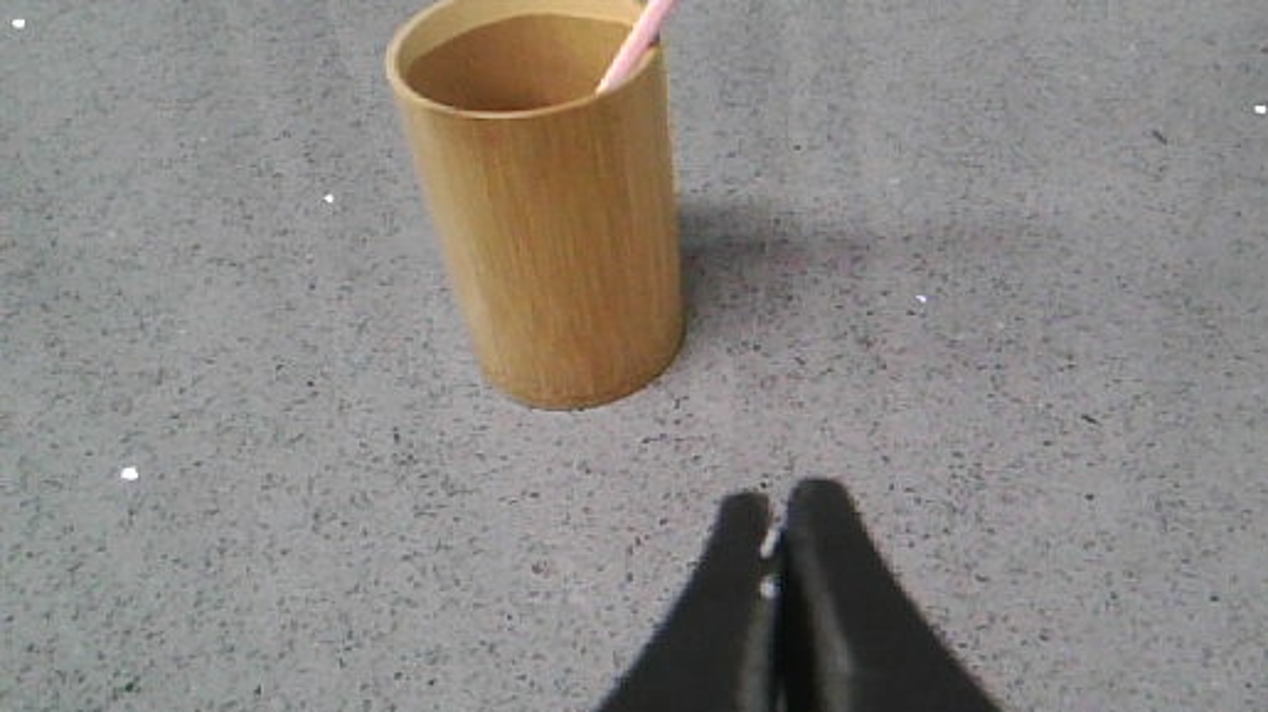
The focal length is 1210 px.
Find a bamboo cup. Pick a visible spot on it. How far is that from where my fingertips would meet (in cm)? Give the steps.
Where the fingertips would meet: pixel (810, 580), depth ≈ 11.7 cm
Bamboo cup: pixel (545, 171), depth ≈ 35.3 cm
Ahead = object depth - fingertip depth = 35.3 - 11.7 = 23.6 cm
Right of the fingertips ≈ -7.1 cm
Down from the fingertips ≈ -5.4 cm
Distance = √(ahead² + right² + down²) = √(23.6² + (-7.1)² + (-5.4)²) = 25.2 cm
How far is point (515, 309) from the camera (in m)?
0.39
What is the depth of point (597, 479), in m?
0.41
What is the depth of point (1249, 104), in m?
0.56
